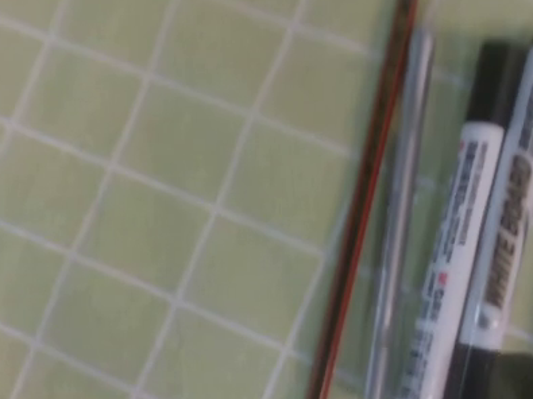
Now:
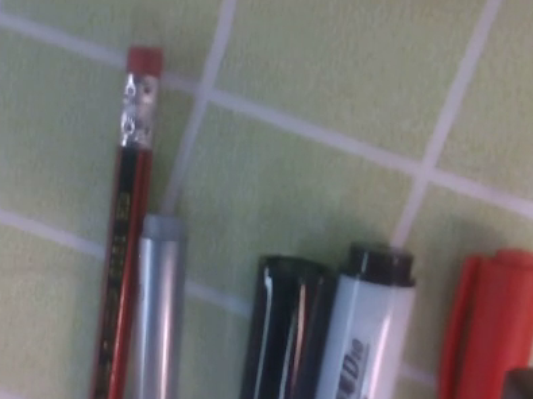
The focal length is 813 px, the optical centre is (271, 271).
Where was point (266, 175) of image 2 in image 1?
[483, 8]
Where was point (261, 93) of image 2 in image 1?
out of view
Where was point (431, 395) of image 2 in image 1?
out of view
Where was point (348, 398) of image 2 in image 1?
out of view
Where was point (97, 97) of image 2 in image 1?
out of view
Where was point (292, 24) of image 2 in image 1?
out of view
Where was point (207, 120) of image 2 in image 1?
out of view
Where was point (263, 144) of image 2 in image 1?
out of view
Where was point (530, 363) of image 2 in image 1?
out of view
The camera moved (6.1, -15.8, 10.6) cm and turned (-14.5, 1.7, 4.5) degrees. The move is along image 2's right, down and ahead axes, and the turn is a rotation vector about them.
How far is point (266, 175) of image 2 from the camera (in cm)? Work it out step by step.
In image 1: (483, 8)
Lens distortion: small
With the camera's turn undone = (483, 8) rotated by (14.5, -1.7, -4.5) degrees = (450, -260)
Shift in y = -260 - 175 = -435 px
Pixels from centre = -260 - 271 = -531 px
Depth = (focal length * move down - pixels from centre * move ahead) / shift = (813 * (-15.8) - (-531) * 10.6) / (-435) = (-12845.4 - (-5628.6)) / (-435) = -7216.8 / (-435) = 16.6 cm
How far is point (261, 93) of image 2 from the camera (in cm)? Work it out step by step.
In image 1: out of view, so can't triangulate
Depth by eye ≈ 16.4 cm
